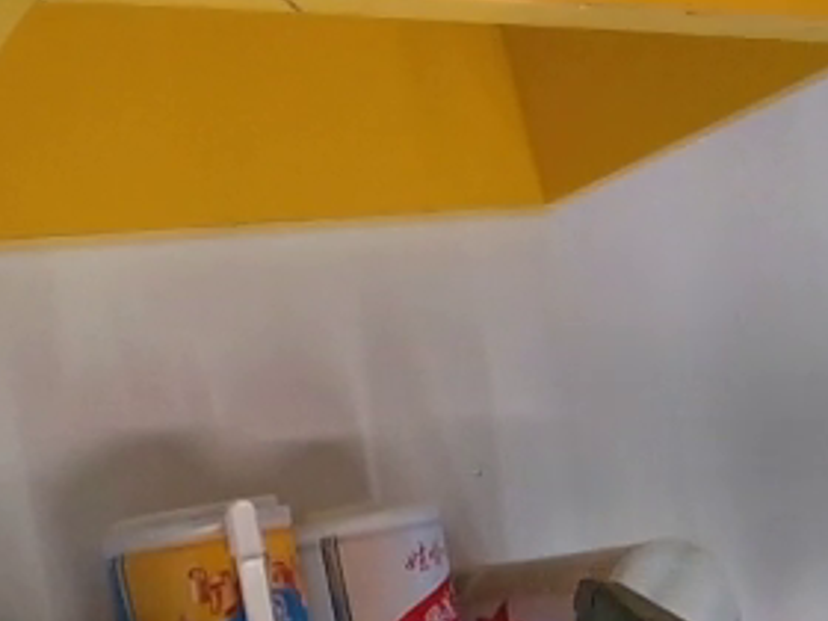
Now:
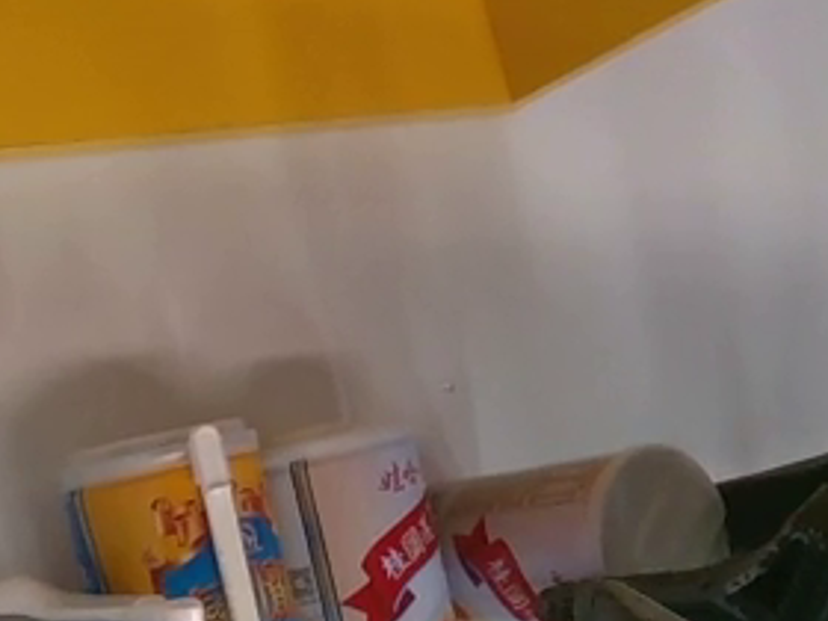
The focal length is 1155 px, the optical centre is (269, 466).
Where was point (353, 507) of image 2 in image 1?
[380, 583]
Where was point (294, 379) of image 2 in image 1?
[328, 460]
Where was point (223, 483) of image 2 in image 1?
[256, 555]
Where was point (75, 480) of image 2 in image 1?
[117, 547]
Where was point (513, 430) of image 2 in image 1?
[538, 516]
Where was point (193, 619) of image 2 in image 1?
out of view
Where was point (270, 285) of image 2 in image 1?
[309, 370]
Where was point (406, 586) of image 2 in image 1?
out of view
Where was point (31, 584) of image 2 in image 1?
out of view
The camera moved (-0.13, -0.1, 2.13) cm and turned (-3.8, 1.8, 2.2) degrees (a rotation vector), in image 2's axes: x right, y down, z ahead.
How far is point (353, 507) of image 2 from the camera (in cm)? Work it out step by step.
Same point in image 1: (380, 583)
Lens distortion: small
Corrected for the turn = (380, 583) rotated by (3.8, -1.8, -2.2) degrees = (346, 502)
Parallax in x = 346 - 353 = -7 px, too small to triangulate
Estimated depth ~ 38.6 cm
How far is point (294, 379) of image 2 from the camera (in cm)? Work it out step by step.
Same point in image 1: (328, 460)
Lens distortion: small
Corrected for the turn = (328, 460) rotated by (3.8, -1.8, -2.2) degrees = (290, 382)
Parallax in x = 290 - 294 = -4 px, too small to triangulate
Estimated depth ~ 45.5 cm
